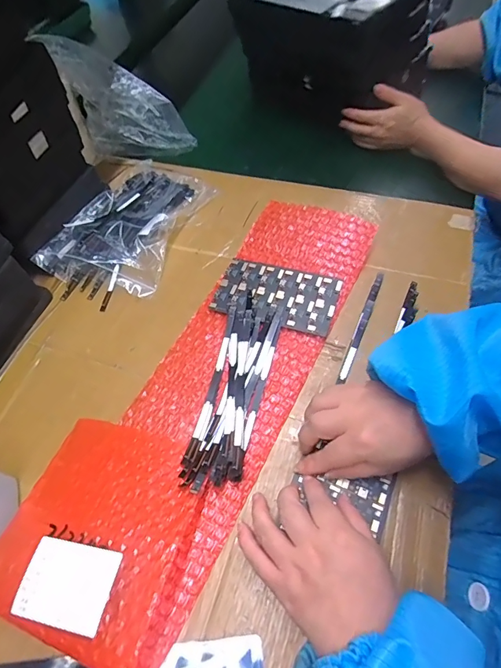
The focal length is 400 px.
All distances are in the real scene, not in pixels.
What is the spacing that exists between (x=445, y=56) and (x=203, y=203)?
0.51 m

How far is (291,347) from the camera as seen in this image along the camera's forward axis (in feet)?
1.36

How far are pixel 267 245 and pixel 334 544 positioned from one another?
33.4cm

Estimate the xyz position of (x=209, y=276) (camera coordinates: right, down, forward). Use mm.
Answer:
(-49, -67, 475)

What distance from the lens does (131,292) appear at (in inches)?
18.49

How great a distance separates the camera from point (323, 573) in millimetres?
267

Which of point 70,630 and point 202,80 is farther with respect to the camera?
point 202,80

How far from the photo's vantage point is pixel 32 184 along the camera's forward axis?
45.8 centimetres

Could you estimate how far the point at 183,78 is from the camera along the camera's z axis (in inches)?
59.46

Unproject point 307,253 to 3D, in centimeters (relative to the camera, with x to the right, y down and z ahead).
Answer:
(6.7, -9.4, 47.2)

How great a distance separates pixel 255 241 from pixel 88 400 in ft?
0.87

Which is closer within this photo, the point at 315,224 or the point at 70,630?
the point at 70,630

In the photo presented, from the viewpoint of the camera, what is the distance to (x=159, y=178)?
0.57m

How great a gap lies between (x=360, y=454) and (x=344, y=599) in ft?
0.32

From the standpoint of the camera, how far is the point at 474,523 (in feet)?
1.17

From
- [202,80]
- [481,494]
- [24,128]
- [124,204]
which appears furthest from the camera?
[202,80]

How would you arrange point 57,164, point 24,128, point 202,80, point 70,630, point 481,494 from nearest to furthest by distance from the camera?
point 70,630 → point 481,494 → point 24,128 → point 57,164 → point 202,80

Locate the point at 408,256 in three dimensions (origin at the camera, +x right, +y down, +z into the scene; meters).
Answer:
(0.184, -0.090, 0.469)

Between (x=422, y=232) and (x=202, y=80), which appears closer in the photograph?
(x=422, y=232)

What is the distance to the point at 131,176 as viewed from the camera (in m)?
0.57

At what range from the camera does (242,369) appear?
401 mm

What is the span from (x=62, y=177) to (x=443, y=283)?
46.9 cm

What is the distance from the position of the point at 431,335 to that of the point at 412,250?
18.0 centimetres
